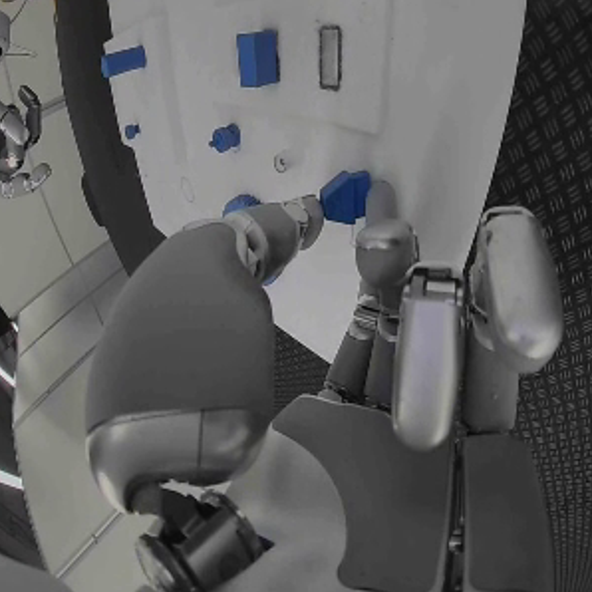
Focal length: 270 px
closer to viewer the point at (116, 231) vs the point at (368, 187)	point at (368, 187)
greater camera distance (the point at (434, 78), the point at (318, 155))	point at (318, 155)
the point at (308, 38) distance from lens (centimeters)	9.6
est. distance the point at (308, 38) to the point at (318, 155) (centimeters)	4.9
the point at (465, 46) distance to camera (centimeters)	6.6
Euclidean the point at (116, 231)–the point at (314, 334) (centimeters)	71.1
